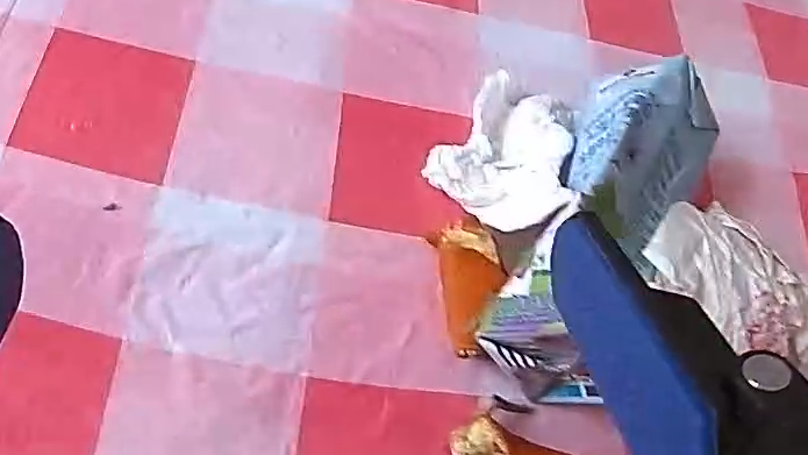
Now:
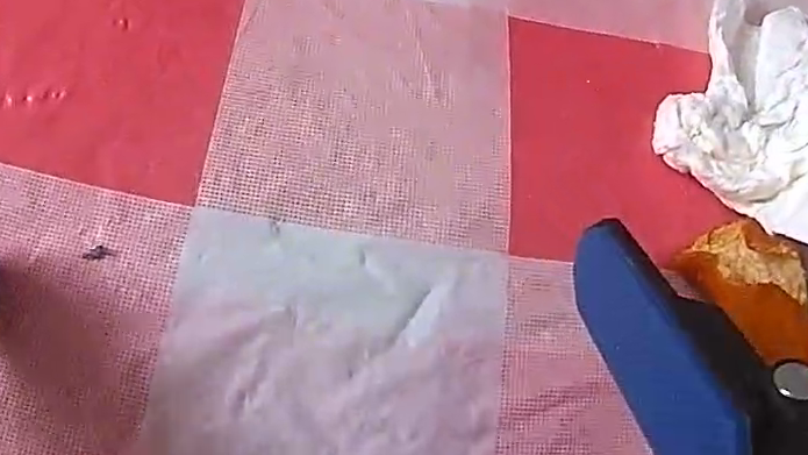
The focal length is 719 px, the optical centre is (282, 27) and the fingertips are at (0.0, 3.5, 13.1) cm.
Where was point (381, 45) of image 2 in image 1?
[266, 105]
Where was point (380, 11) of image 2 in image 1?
[267, 85]
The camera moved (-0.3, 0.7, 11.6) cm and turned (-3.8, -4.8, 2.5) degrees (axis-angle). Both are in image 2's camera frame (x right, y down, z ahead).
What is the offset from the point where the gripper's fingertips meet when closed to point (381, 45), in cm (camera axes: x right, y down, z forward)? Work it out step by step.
Match in image 1: (266, 105)
Lens distortion: small
Corrected for the turn = (266, 105) rotated by (3.8, 4.8, -2.5) degrees = (329, 56)
Disparity in x = 329 - 381 = -52 px
Pixels from centre = 329 - 282 = 47 px
Depth = (focal length * move right - pixels from centre * move ahead) / disparity = (719 * (-0.3) - 47 * 11.6) / (-52) = (-215.7 - 545.2) / (-52) = -760.9 / (-52) = 14.6 cm
Right of the camera = (x - centre x) * depth / focal length = (381 - 282) * 14.6 / 719 = 2.0 cm
Down from the camera = (y - centre y) * depth / focal length = (45 - 27) * 14.6 / 719 = 0.4 cm
From the fingertips = (right, down, depth) - fingertips = (2.0, 0.4, 14.6) - (0.0, 3.5, 13.1) = (2.0, -3.1, 1.5) cm
Would closing now pinch that exact spot? no
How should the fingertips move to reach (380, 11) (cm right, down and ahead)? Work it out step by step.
Match in image 1: (267, 85)
Lens distortion: small
Corrected for the turn = (267, 85) rotated by (3.8, 4.8, -2.5) degrees = (329, 37)
Disparity in x = 329 - 380 = -51 px
Pixels from centre = 329 - 282 = 47 px
Depth = (focal length * move right - pixels from centre * move ahead) / disparity = (719 * (-0.3) - 47 * 11.6) / (-51) = (-215.7 - 545.2) / (-51) = -760.9 / (-51) = 14.9 cm
Right of the camera = (x - centre x) * depth / focal length = (380 - 282) * 14.9 / 719 = 2.0 cm
Down from the camera = (y - centre y) * depth / focal length = (11 - 27) * 14.9 / 719 = -0.3 cm
From the fingertips = (right, down, depth) - fingertips = (2.0, -0.3, 14.9) - (0.0, 3.5, 13.1) = (2.0, -3.8, 1.8) cm
Would closing now pinch that exact spot? no
